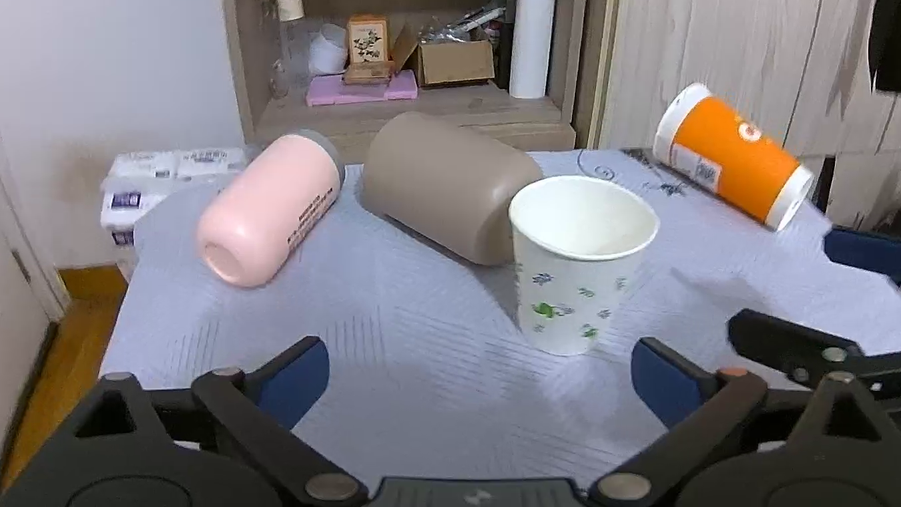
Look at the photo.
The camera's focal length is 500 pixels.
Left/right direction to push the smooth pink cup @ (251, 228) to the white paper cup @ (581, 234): right.
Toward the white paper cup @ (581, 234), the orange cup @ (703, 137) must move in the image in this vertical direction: down.
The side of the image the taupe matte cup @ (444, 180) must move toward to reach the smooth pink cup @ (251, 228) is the left.
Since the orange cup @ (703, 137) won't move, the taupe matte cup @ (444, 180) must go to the right in the image to meet it.
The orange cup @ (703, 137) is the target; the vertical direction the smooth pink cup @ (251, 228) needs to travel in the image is up.
